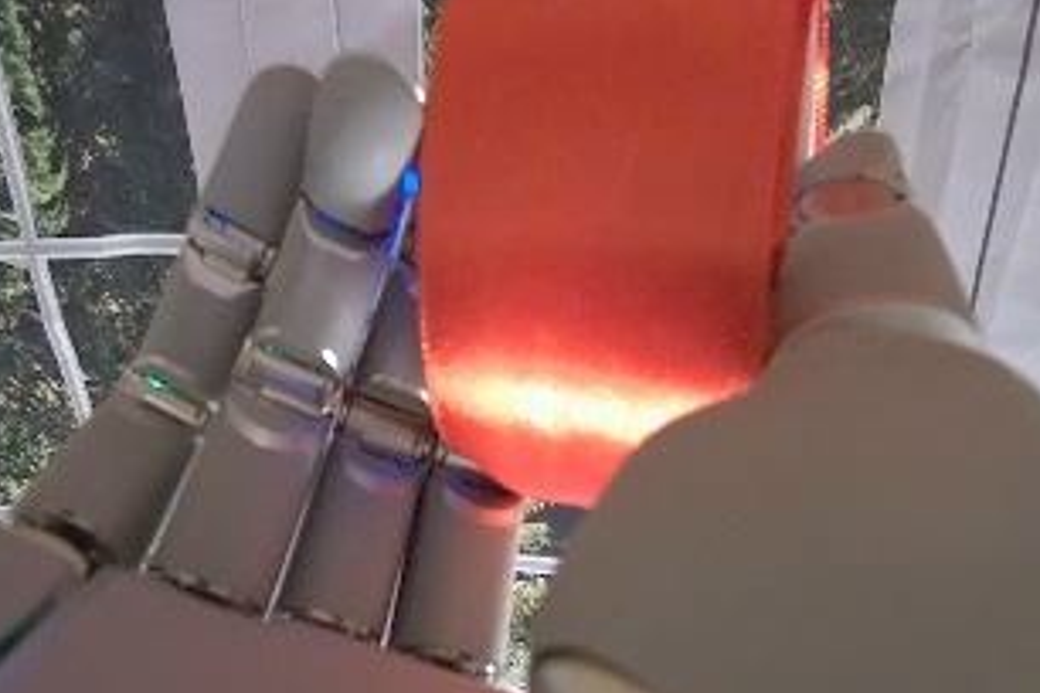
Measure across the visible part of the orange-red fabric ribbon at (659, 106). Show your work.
True span ≈ 4.6 cm
Edge pixels: (442, 13), (798, 165)
Apparent span = √((798 - 442)² + (165 - 13)²) = 387 px
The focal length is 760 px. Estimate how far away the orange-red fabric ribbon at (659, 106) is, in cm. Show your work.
Depth = focal length × true span / apparent span = 760 × 4.6 / 387 = 9.0 cm
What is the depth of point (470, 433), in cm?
10.6
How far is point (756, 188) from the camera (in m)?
0.080
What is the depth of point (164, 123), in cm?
47.2
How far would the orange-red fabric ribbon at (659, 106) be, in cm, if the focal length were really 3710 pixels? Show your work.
Depth = focal length × true span / apparent span = 3710 × 4.6 / 387 = 44.1 cm
